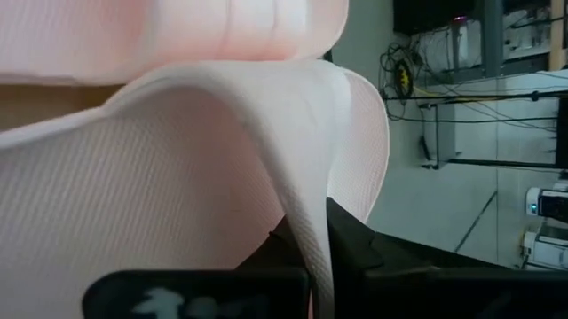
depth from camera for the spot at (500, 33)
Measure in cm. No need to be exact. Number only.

185

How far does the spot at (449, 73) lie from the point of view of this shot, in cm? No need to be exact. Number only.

225

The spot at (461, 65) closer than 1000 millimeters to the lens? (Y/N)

N.

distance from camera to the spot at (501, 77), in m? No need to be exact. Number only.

2.01

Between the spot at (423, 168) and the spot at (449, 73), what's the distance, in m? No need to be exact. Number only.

0.80

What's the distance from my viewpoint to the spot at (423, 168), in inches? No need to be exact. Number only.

99

